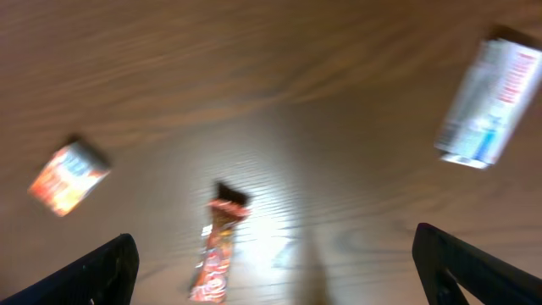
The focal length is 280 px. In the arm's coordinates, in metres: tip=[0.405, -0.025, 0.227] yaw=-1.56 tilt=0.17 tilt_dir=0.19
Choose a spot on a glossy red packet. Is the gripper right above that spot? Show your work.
Glossy red packet: at (76, 169)
Going straight down, the gripper lands at: (275, 128)
Error right in the image: about -0.229 m
Error up in the image: about -0.044 m
Image right, in the arm's axes = (cos(yaw), sin(yaw)) = (cos(-1.56), sin(-1.56)) = (0.011, -1.000)
Image up, in the arm's axes = (-sin(yaw), cos(yaw)) = (1.000, 0.011)
Move = error right * image right + error up * image up = -0.229 * (0.011, -1.000) + (-0.044) * (1.000, 0.011) = (-0.047, 0.229) m
Target = tip + move = (0.405, -0.025) + (-0.047, 0.229) = (0.358, 0.204) m
Distance to move = sqrt((-0.047)^2 + 0.229^2) = 0.234 m
Lined up (within 0.02 m)? 0.234 >= 0.02, so no
